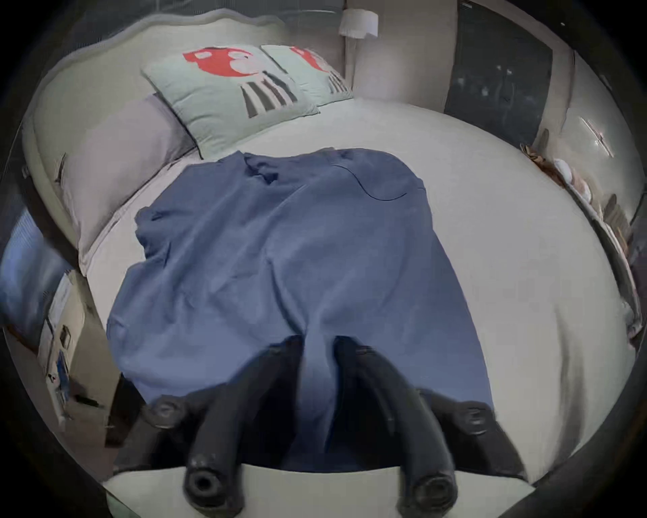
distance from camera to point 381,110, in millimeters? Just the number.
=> 591
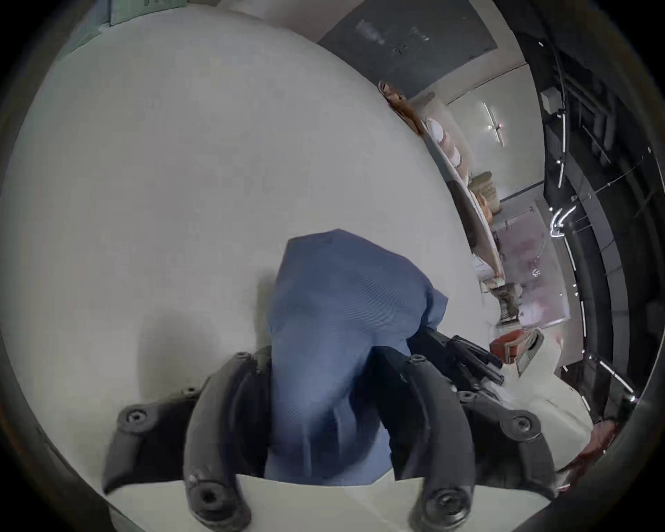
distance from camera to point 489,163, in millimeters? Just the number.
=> 2850
